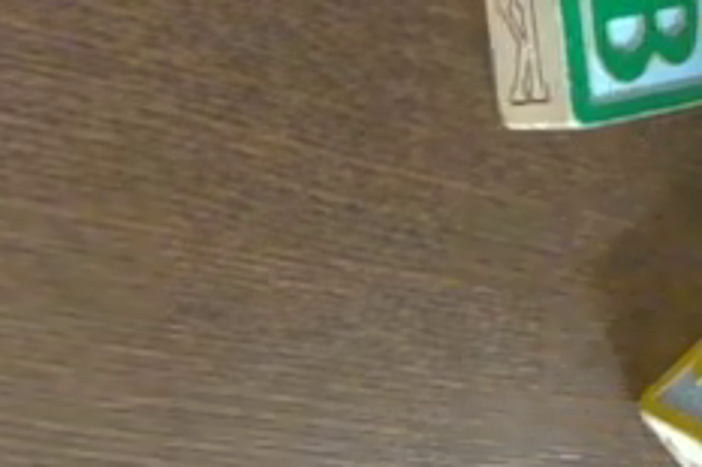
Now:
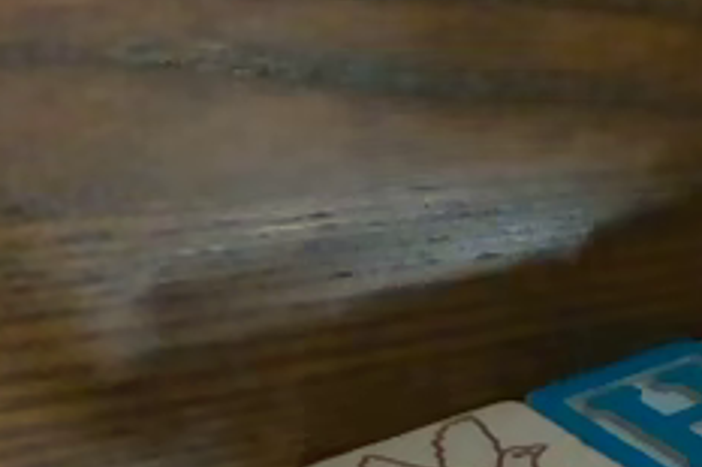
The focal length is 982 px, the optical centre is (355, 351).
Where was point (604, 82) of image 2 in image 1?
out of view
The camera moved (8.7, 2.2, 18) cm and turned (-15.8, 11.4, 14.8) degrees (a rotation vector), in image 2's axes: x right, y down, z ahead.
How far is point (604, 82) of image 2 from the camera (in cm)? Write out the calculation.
In image 1: out of view, so can't triangulate
Estimated depth ≈ 11.1 cm
